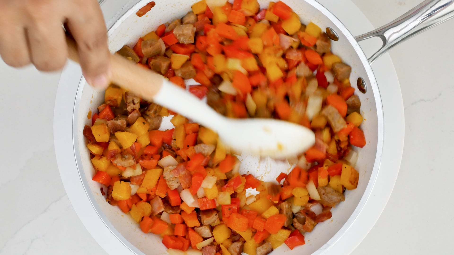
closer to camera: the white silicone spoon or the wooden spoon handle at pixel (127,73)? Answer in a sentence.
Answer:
For the white silicone spoon versus the wooden spoon handle at pixel (127,73), closer to the camera is the wooden spoon handle.
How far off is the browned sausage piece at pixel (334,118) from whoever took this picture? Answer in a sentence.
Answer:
The distance between the camera and the browned sausage piece at pixel (334,118) comes out to 396 mm.
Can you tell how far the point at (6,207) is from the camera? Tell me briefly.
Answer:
The point at (6,207) is at a depth of 445 mm.
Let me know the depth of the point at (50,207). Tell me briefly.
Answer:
The point at (50,207) sits 443 mm from the camera.
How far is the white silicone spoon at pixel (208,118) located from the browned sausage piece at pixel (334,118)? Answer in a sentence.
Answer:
The straight-line distance between the white silicone spoon at pixel (208,118) and the browned sausage piece at pixel (334,118) is 116 mm.
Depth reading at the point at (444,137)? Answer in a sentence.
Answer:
Seen from the camera, the point at (444,137) lies at a depth of 442 mm.
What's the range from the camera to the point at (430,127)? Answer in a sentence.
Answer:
The point at (430,127) has a depth from the camera of 441 mm.
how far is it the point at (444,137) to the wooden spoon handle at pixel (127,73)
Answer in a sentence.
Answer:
A string stretched from the point at (444,137) to the wooden spoon handle at pixel (127,73) would measure 327 mm.
